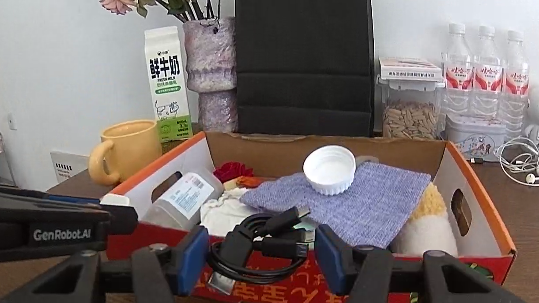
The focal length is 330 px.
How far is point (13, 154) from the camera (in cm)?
138.1
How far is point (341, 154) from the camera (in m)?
0.257
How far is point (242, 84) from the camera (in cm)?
62.0
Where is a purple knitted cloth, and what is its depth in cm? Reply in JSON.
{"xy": [345, 201], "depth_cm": 24.4}
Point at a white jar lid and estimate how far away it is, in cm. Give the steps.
Location: (329, 169)
Edges: (302, 170), (355, 170)
Apparent size = 355 - 302 = 53 px
Physical size ≈ 4.2 cm
Distance = focal length · physical size / apparent size = 330 · 4.2 / 53 = 26.2 cm
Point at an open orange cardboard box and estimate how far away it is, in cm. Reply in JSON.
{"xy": [482, 190], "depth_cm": 23.2}
